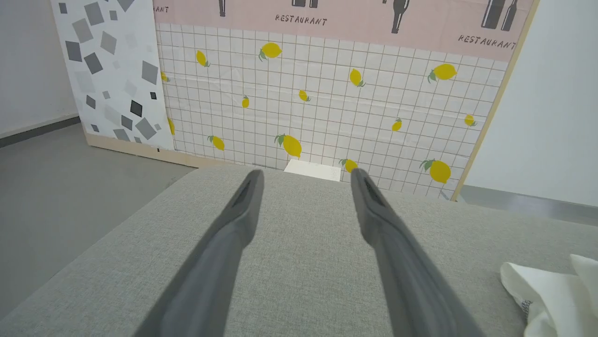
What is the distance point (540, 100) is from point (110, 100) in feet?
6.196

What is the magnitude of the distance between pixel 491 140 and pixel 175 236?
48.75 inches

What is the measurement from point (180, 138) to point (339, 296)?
3.510ft

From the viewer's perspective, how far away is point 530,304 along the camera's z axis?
0.212m

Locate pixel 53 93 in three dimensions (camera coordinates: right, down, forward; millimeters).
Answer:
(-1501, -408, 1347)

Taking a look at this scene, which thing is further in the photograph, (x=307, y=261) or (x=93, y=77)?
(x=93, y=77)

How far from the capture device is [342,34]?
764 mm

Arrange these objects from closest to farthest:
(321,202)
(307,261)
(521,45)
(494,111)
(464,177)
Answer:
1. (307,261)
2. (321,202)
3. (521,45)
4. (494,111)
5. (464,177)

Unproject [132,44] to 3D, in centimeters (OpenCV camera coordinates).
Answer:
(-67.4, -47.5, 92.0)

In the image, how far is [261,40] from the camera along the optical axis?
82.5 centimetres

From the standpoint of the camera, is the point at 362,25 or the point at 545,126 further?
the point at 545,126

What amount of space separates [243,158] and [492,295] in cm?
95.3

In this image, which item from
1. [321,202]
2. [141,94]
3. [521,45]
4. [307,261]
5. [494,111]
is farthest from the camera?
[141,94]

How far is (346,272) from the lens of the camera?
10.08 inches

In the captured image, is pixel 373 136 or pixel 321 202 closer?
pixel 321 202

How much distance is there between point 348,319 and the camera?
210 millimetres

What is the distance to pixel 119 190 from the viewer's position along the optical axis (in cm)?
94.1

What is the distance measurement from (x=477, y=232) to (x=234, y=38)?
0.904 meters

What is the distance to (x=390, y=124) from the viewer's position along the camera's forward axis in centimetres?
85.4

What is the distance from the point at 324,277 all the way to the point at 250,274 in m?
0.080

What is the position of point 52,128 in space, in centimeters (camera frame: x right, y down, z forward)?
(-153.7, -19.4, 137.3)

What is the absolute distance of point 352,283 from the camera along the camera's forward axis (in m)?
0.244

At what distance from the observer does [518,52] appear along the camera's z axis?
67.8 cm
